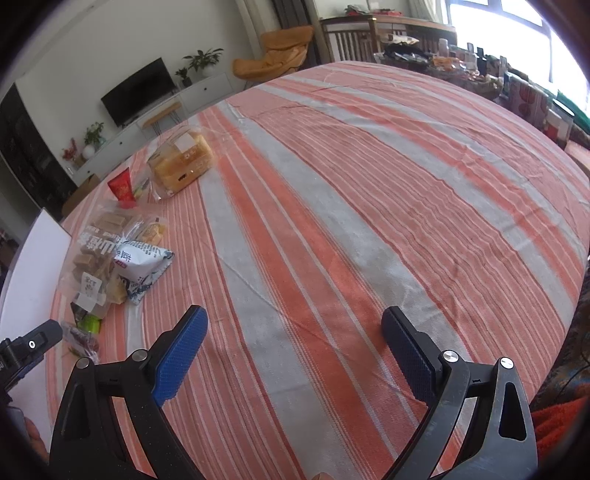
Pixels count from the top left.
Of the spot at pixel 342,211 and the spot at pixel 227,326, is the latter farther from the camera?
No

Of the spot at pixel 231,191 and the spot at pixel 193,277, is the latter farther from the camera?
No

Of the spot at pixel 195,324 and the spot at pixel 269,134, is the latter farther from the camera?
Yes

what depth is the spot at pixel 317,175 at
About 197mm

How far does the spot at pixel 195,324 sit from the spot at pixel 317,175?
About 156mm

